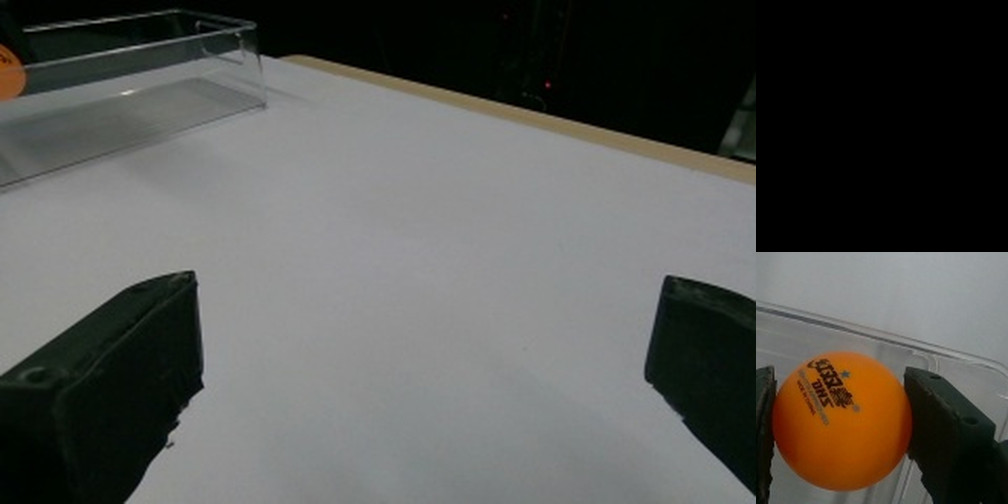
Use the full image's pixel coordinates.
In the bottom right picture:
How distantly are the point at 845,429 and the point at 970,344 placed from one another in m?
0.122

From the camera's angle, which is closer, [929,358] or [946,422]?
[946,422]

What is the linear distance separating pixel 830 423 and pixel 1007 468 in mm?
35

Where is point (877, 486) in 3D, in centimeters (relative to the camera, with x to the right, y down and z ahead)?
(-0.3, 5.9, 18.5)

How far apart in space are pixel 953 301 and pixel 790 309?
8.1cm

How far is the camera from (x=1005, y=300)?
0.176 meters

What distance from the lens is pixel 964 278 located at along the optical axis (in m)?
0.172

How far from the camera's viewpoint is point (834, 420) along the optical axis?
0.070 m

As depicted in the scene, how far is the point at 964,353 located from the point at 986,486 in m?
0.109

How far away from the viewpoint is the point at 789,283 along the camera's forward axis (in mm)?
163

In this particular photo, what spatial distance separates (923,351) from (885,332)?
2.2 centimetres

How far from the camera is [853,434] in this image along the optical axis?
7.1 centimetres

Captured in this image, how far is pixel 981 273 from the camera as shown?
0.172 metres

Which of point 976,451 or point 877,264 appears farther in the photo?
point 877,264

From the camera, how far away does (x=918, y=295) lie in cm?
17.1

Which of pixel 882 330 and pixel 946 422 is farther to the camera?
pixel 882 330

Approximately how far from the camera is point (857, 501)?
0.609 ft

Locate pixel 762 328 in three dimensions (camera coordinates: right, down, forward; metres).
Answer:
(-0.062, -0.025, 0.164)

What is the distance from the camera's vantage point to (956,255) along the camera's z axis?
170mm

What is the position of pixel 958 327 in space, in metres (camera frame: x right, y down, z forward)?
(0.037, -0.025, 0.176)

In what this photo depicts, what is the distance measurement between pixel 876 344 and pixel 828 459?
0.351 ft
